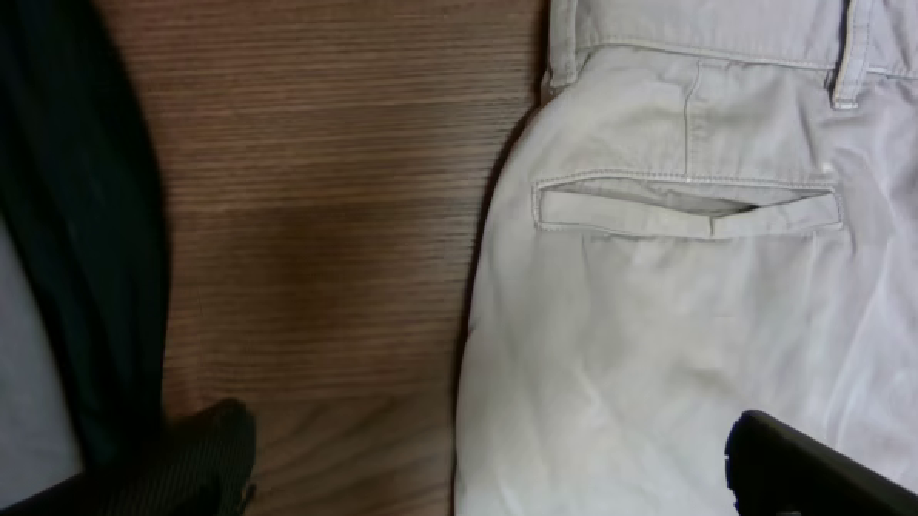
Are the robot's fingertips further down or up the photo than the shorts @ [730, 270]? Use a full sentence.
In the photo, the robot's fingertips appear further down.
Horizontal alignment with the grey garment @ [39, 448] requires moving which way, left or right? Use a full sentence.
To reach the grey garment @ [39, 448], the hand has to go left.
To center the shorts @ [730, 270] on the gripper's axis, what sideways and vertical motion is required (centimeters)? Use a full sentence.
Aligning the claw with the shorts @ [730, 270] in the gripper's frame takes 10.9cm right and 3.6cm down.
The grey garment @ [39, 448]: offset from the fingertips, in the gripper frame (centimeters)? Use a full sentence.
Measured from the fingertips in the end effector's frame, the grey garment @ [39, 448] lies 16.9cm left, 7.5cm down and 6.2cm forward.
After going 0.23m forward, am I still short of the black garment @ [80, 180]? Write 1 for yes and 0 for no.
0
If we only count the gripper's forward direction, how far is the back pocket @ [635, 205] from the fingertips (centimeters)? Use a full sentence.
The forward offset of the back pocket @ [635, 205] from the gripper's fingertips along the gripper's axis is 13.5cm.
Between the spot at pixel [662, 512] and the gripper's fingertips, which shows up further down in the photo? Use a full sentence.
In the photo, the spot at pixel [662, 512] appears further down.
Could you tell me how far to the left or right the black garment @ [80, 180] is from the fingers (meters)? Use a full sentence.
For the fingers to line up with the black garment @ [80, 180], the hand should shift 0.158m left.
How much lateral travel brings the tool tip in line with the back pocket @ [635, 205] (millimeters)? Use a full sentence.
The left/right displacement of the back pocket @ [635, 205] relative to the tool tip is 62mm right.
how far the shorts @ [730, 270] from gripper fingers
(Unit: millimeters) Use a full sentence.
From the end effector fingertips to the shorts @ [730, 270] it is 174mm.
